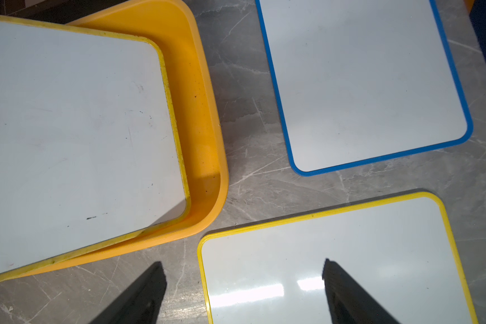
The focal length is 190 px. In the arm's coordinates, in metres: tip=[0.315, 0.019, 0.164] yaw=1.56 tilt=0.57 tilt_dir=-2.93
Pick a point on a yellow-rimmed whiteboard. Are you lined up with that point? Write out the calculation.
Yellow-rimmed whiteboard: at (84, 178)
Going straight down, the gripper lands at: (262, 218)
Offset right in the picture ≈ -0.151 m
Offset up in the picture ≈ 0.044 m
Picture right, in the arm's axes = (cos(yaw), sin(yaw)) = (cos(1.56), sin(1.56)) = (0.011, 1.000)
Picture up, in the arm's axes = (-sin(yaw), cos(yaw)) = (-1.000, 0.011)
Move = offset right · picture right + offset up · picture up = -0.151 · (0.011, 1.000) + 0.044 · (-1.000, 0.011) = (-0.046, -0.151) m
Goal = tip + move = (0.315, 0.019) + (-0.046, -0.151) = (0.269, -0.132) m
Distance to move = √((-0.046)² + (-0.151)²) = 0.158 m
Lined up (within 0.02 m)? 0.158 ≥ 0.02, so no
